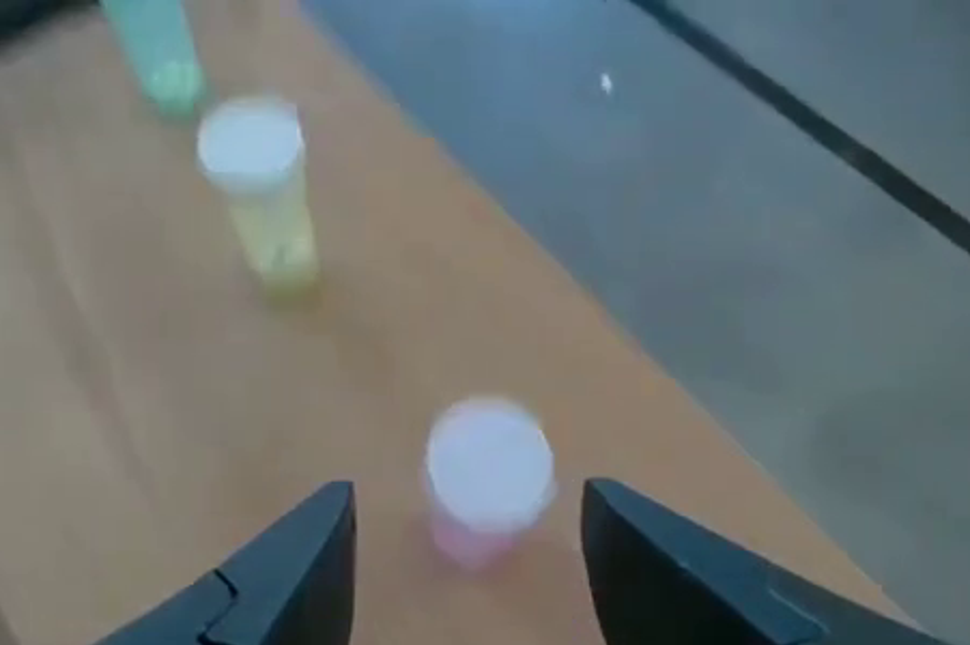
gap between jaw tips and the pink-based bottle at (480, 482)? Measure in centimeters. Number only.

3.3

